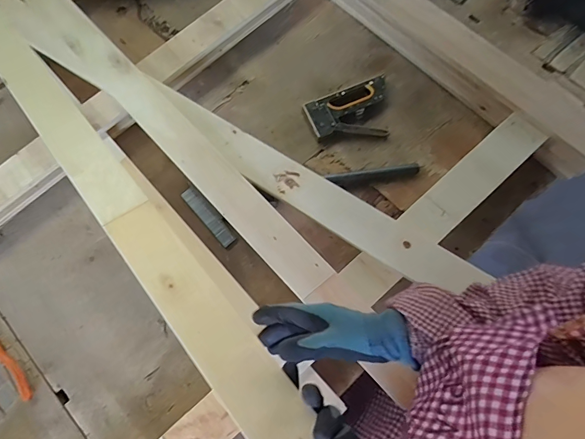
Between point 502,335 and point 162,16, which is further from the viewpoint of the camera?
point 162,16

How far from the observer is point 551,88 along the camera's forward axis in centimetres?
74.9

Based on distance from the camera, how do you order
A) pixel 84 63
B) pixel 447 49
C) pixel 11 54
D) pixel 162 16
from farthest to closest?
pixel 162 16, pixel 447 49, pixel 84 63, pixel 11 54

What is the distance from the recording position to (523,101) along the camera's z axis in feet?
2.351

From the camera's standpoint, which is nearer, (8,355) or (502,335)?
(502,335)

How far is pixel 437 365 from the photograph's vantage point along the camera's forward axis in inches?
14.51

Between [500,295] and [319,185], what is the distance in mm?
329

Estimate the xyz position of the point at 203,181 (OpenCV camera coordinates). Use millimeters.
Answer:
(-155, -64, 639)

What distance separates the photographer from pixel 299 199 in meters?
0.655

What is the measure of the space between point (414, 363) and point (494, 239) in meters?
1.113

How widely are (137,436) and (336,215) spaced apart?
486 millimetres

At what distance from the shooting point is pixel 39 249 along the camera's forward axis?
66.7 cm

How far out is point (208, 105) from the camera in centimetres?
78.6

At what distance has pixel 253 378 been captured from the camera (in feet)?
1.343

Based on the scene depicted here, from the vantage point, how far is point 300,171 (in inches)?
26.35

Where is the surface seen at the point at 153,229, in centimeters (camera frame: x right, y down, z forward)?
(-18.4, 1.4, 48.5)

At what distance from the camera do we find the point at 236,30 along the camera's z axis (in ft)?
2.522

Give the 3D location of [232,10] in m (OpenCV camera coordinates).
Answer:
(-0.124, -0.416, 0.757)

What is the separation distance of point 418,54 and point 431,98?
0.298 feet

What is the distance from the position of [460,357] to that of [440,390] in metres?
0.034

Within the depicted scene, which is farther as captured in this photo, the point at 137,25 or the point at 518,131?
the point at 137,25

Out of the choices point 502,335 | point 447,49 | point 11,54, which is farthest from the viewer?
point 447,49

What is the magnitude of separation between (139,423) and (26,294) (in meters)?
0.308
